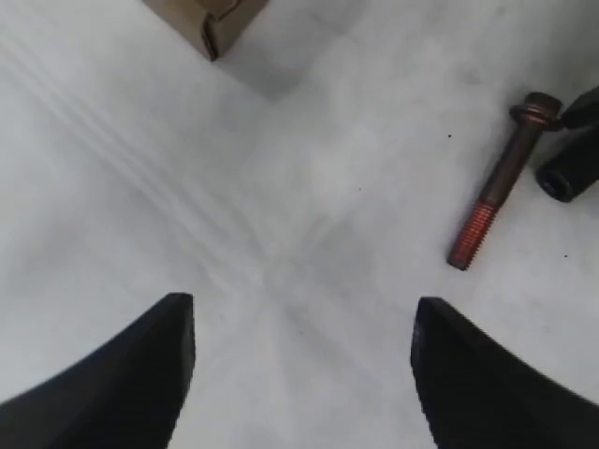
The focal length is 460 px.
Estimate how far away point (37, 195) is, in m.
0.174
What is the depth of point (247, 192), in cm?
18.3
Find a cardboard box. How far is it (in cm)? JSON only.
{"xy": [211, 23], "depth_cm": 14.4}
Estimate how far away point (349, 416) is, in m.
0.194
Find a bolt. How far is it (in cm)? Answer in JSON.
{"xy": [535, 116], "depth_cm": 17.9}
